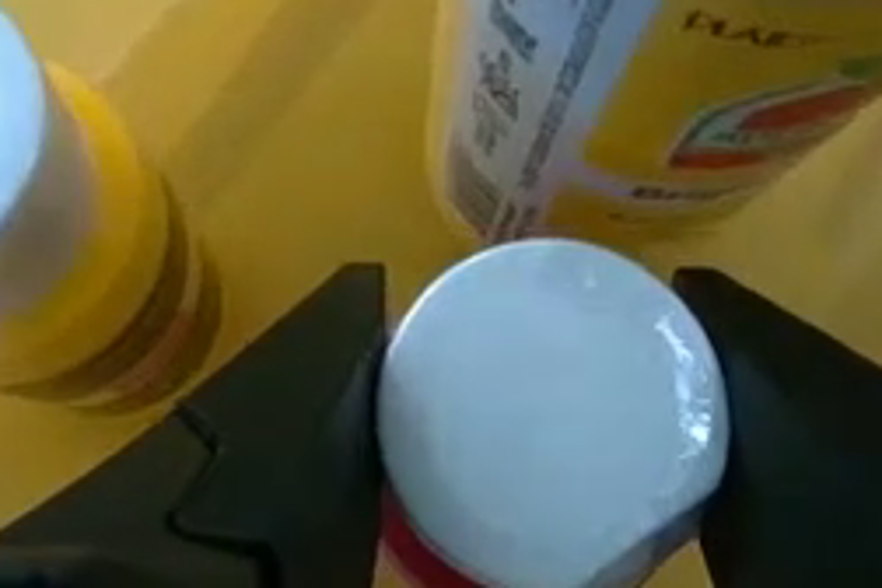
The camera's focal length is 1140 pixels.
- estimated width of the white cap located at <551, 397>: 26 mm
